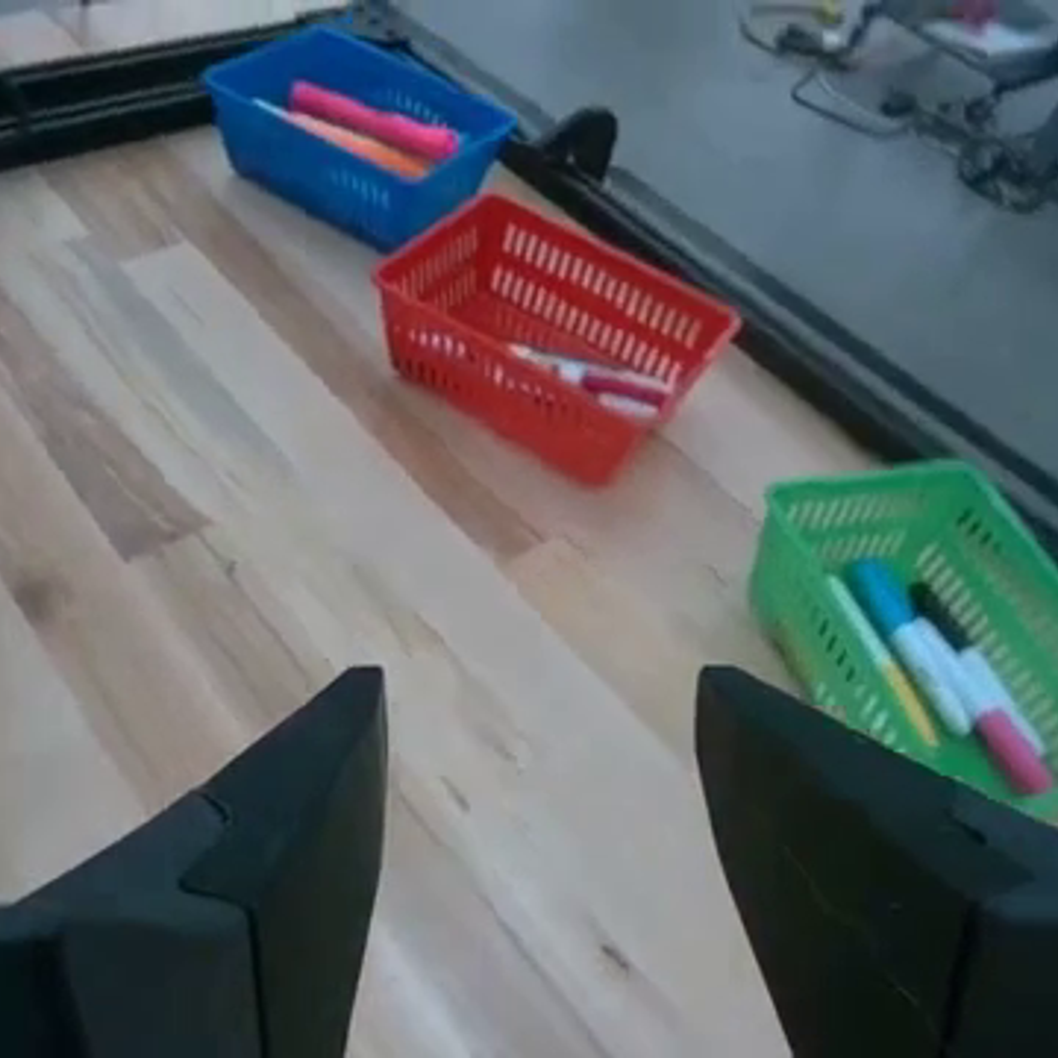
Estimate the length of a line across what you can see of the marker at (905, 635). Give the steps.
True size ≈ 8.6 cm
Edges: (859, 562), (968, 733)
Size in pixels = √((968 − 859)² + (733 − 562)²) = 203 px
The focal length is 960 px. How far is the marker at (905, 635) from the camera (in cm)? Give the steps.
Distance = focal length × true size / size in pixels = 960 × 8.6 / 203 = 40.7 cm
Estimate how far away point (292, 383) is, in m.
0.470
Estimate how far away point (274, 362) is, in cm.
47.9
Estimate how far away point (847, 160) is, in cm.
265.9
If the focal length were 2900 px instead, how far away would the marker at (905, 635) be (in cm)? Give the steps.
Distance = focal length × true size / size in pixels = 2900 × 8.6 / 203 = 122.9 cm
